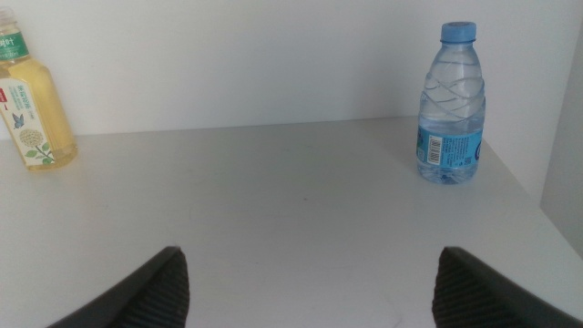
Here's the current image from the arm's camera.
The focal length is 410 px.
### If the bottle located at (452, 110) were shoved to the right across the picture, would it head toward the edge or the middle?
the edge

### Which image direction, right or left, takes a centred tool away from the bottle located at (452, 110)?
left

